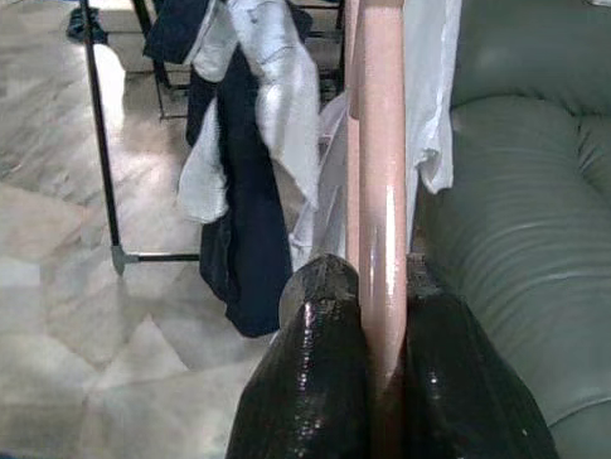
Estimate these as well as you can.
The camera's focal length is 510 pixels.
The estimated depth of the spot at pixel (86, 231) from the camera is 1.18m.
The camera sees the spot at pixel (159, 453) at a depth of 0.81m.
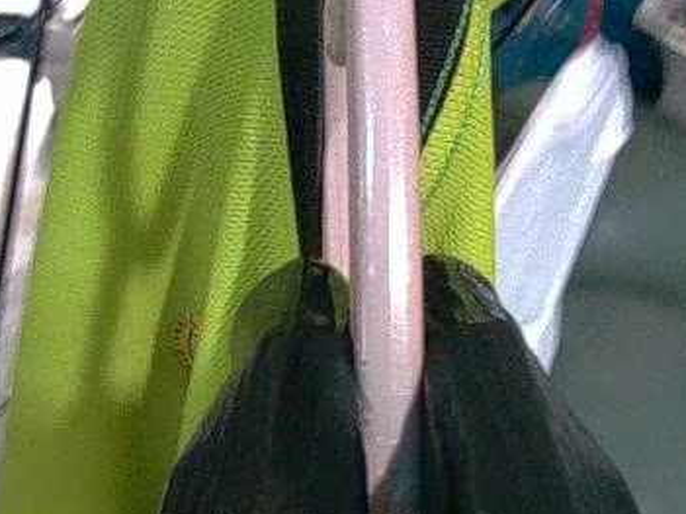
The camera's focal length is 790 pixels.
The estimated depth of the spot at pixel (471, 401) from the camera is 0.06m.
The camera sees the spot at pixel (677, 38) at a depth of 1.04m.
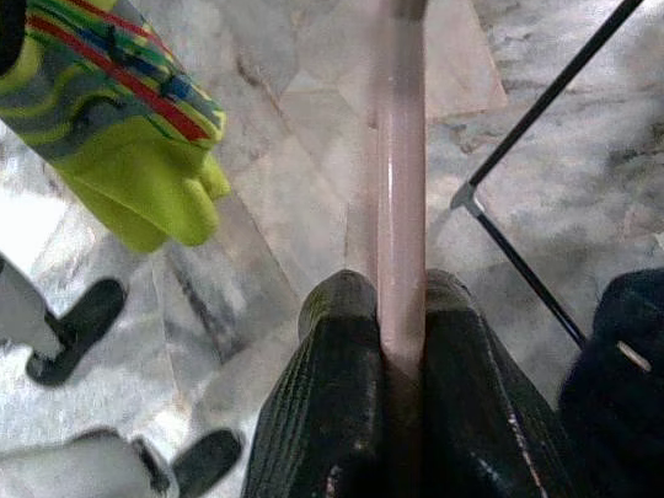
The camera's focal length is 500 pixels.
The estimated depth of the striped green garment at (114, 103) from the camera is 0.33m.
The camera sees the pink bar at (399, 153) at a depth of 0.07m.
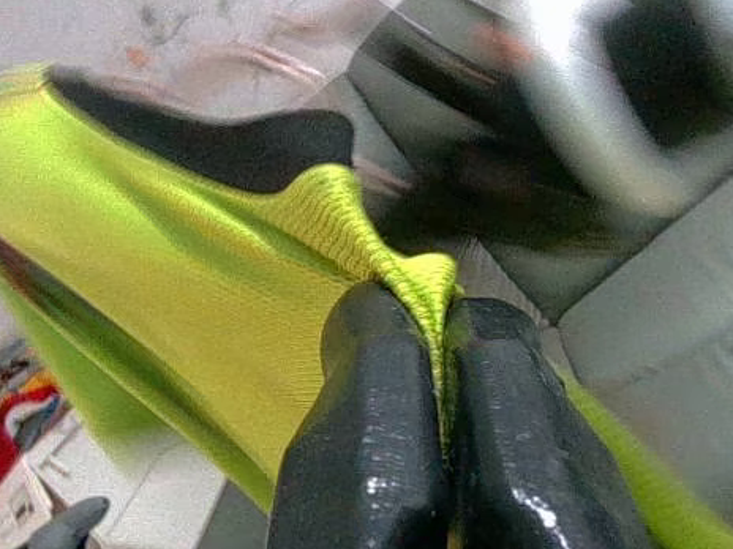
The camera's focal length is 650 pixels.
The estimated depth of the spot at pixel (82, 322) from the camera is 0.20m.
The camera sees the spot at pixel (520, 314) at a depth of 0.08m.
